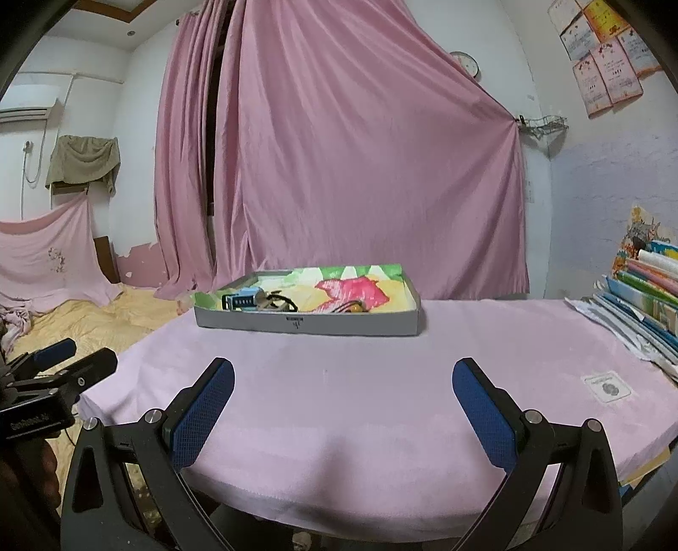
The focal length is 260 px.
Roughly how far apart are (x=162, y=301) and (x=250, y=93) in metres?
1.40

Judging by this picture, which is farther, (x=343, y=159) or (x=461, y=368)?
(x=343, y=159)

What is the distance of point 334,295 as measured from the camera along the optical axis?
20.07 inches

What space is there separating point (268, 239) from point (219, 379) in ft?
3.75

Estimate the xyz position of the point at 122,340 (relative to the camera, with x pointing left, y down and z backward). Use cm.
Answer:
(98.6, 24.7, -84.7)

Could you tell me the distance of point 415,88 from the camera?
0.94 m

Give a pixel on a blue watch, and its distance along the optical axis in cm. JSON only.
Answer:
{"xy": [241, 300], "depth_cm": 38.3}

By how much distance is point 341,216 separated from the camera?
3.818 feet

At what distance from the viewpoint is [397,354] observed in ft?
0.96

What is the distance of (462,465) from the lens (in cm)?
13.7

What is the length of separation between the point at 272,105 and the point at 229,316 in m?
1.21

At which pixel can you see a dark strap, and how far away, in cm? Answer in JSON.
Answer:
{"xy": [277, 300], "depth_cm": 39.2}

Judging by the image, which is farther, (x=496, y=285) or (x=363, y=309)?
(x=496, y=285)

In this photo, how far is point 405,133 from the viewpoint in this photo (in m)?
1.04

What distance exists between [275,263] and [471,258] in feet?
2.94

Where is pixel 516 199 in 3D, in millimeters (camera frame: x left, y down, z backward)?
(-845, -413, -998)

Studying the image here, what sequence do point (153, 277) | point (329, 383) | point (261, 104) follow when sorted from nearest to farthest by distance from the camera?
point (329, 383)
point (261, 104)
point (153, 277)

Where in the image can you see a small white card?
(607,386)

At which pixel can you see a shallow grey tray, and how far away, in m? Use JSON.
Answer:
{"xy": [305, 324], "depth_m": 0.344}

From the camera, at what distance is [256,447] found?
0.17m

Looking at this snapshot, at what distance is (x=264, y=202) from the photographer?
1.17 metres
